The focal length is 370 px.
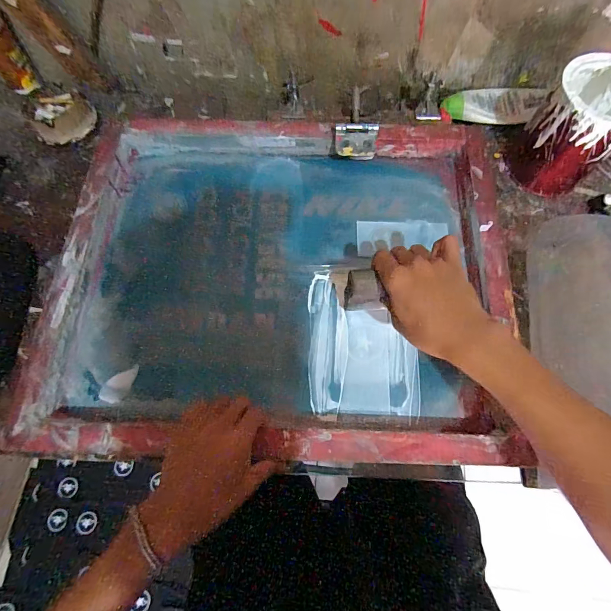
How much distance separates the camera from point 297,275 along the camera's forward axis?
49.1 centimetres

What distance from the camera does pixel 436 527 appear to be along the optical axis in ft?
1.500

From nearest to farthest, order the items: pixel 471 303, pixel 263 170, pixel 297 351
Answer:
pixel 471 303 < pixel 297 351 < pixel 263 170

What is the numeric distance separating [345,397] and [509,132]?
1.552 ft

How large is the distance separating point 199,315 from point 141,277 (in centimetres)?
9.7

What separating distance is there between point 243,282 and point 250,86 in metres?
0.367

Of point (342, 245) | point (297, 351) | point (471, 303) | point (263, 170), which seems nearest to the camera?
point (471, 303)

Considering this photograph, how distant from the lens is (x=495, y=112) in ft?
1.810

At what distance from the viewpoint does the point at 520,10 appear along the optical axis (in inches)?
18.50

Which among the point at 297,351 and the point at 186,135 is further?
the point at 186,135

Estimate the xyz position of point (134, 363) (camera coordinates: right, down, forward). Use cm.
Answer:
(-20.8, 7.1, 45.5)

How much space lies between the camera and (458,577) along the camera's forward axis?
1.416 feet

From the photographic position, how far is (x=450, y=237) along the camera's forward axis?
360 millimetres

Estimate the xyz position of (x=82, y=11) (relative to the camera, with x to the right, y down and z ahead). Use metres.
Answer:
(-0.323, -0.426, 0.531)

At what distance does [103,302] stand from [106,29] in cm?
42.1

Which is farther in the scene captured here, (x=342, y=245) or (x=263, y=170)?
(x=263, y=170)

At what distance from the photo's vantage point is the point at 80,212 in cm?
49.1

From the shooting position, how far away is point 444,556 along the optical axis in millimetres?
443

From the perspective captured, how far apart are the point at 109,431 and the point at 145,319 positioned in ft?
0.466

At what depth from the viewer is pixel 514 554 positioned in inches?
41.06

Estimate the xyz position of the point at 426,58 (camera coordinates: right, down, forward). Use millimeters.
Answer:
(183, -373, 542)

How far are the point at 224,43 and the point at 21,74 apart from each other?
329 mm

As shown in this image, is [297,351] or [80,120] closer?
[297,351]
